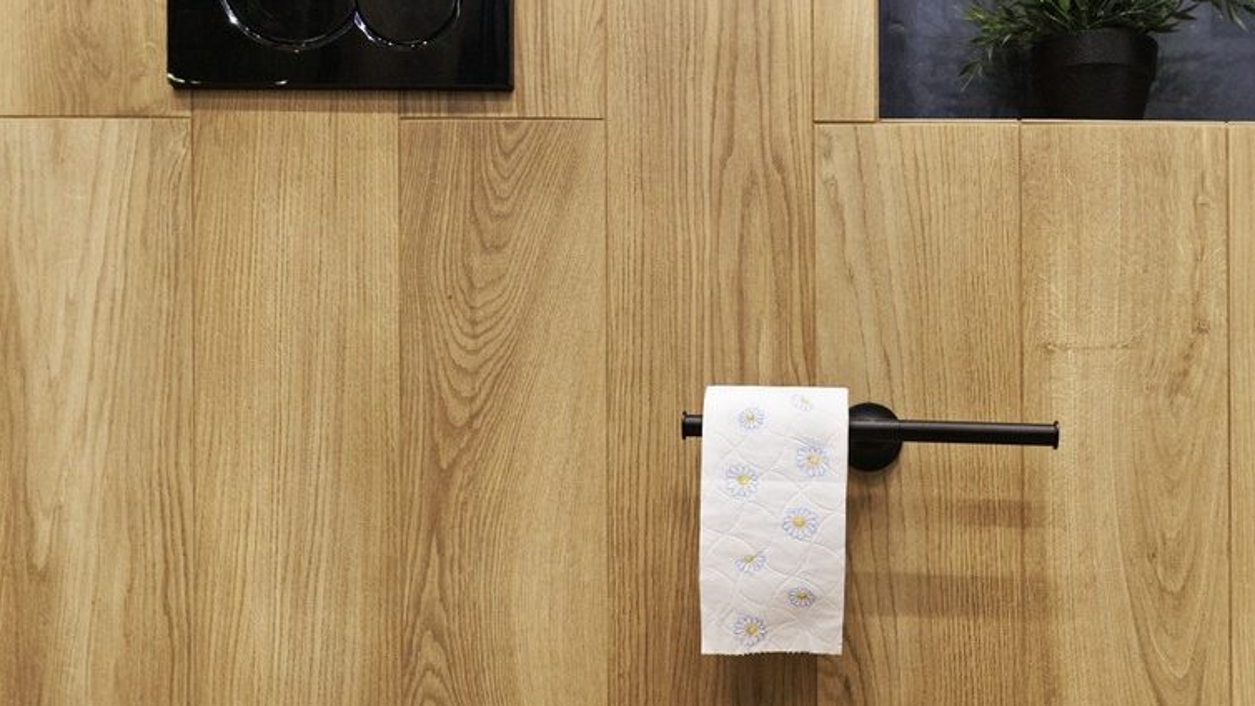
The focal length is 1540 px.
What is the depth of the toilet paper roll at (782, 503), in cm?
117.8
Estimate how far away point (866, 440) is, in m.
1.209
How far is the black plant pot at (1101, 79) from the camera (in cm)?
130.3
